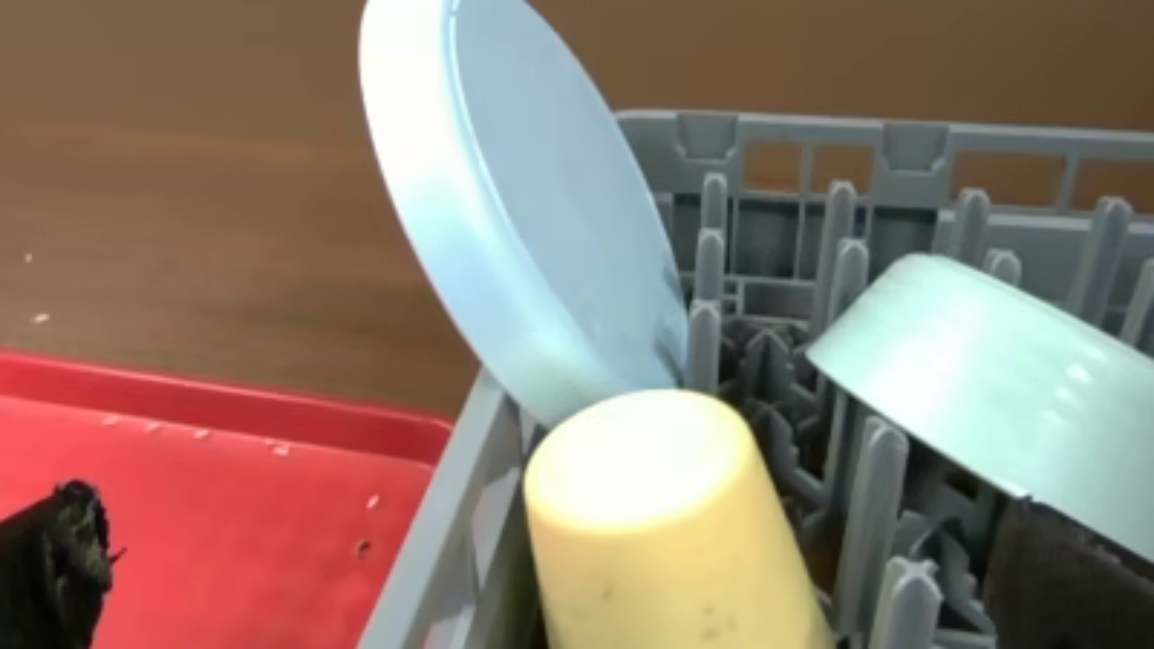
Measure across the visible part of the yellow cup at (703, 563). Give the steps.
Real size ≈ 6.2 cm
Opposite edges: (540, 590), (796, 548)
Apparent size = √((796 − 540)² + (590 − 548)²) = 259 px
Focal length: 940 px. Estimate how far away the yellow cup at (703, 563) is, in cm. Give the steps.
Depth = focal length × real size ÷ apparent size = 940 × 6.2 ÷ 259 = 22.5 cm
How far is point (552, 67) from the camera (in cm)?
35.8
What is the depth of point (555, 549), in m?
0.215
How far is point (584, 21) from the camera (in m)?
0.620
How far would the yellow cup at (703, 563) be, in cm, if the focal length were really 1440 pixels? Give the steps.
Depth = focal length × real size ÷ apparent size = 1440 × 6.2 ÷ 259 = 34.5 cm
